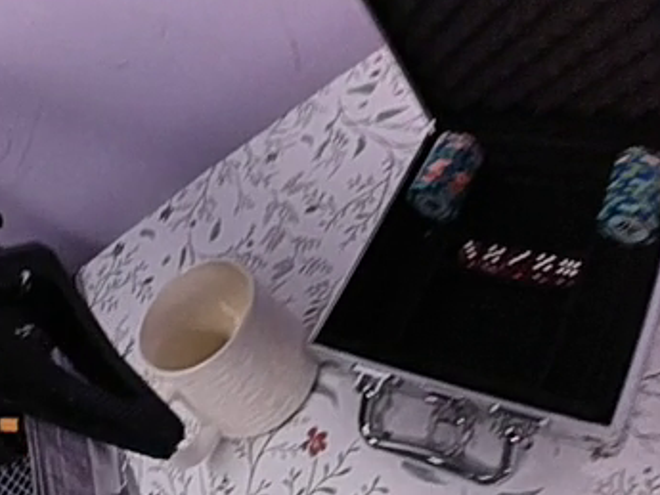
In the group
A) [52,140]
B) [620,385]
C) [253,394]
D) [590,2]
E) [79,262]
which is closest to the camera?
[620,385]

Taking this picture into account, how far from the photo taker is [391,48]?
1.493 ft

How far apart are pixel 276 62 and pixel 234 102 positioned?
65 mm

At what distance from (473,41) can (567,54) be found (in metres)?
0.063

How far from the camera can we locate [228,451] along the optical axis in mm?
429

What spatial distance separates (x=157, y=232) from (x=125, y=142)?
119 mm

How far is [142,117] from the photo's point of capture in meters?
0.675

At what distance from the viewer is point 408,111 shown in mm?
587

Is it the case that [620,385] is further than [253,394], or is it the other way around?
[253,394]

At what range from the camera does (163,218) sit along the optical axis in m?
0.649

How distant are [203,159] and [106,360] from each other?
58.2 centimetres

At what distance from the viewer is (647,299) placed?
1.124 feet

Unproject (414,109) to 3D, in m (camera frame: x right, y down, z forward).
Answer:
(0.077, -0.125, 0.584)

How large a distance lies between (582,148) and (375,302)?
0.176 meters

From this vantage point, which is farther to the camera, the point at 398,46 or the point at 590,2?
the point at 398,46

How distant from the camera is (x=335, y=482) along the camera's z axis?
38.2 cm

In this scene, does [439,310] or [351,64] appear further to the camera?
[351,64]

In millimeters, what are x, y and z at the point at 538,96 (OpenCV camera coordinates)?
(145, -105, 431)

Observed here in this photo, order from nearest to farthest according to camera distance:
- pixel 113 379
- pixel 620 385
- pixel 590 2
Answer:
pixel 113 379
pixel 620 385
pixel 590 2

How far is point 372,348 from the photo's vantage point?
40.3cm

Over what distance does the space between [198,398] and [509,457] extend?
18.9cm

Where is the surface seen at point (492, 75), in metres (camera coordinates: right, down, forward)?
(0.113, -0.119, 0.435)

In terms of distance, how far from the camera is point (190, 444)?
42.5 cm
